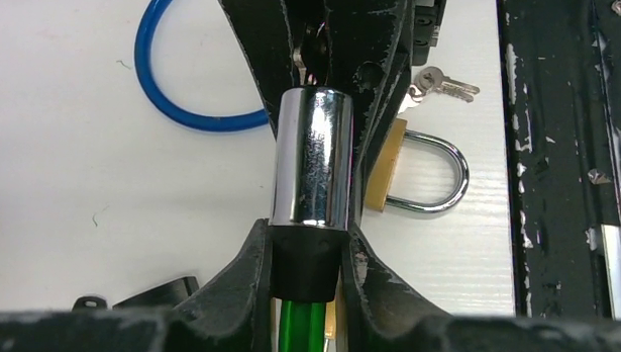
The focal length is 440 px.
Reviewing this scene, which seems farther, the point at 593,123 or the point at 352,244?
the point at 593,123

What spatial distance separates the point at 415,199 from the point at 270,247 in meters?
0.207

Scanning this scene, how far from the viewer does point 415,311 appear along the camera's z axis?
74 mm

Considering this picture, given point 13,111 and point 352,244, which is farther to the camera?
point 13,111

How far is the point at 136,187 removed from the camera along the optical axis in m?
0.344

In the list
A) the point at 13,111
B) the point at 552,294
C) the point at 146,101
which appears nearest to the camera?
the point at 552,294

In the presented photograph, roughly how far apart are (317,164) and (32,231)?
0.328 m

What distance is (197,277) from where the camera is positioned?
31.6cm

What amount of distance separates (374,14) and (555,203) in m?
0.235

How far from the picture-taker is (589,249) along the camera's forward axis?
0.892 ft

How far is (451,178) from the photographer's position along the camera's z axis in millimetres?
300

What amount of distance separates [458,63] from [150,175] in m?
0.251

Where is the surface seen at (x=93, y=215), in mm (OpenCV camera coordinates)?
(-171, 31, 344)

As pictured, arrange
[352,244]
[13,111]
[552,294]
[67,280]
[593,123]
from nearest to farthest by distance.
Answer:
[352,244]
[552,294]
[593,123]
[67,280]
[13,111]

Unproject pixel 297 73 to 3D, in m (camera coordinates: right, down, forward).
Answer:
(-0.004, -0.031, 0.132)

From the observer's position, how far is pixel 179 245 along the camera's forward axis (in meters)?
0.324

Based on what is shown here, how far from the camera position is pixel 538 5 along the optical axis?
0.320 m

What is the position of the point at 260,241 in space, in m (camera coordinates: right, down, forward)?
(-0.013, 0.017, 0.115)

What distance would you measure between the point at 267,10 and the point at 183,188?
0.244 meters

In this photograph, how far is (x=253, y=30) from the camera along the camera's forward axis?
122 millimetres

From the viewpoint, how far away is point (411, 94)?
319mm

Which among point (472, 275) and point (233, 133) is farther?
point (233, 133)

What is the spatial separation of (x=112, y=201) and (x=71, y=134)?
7.7cm
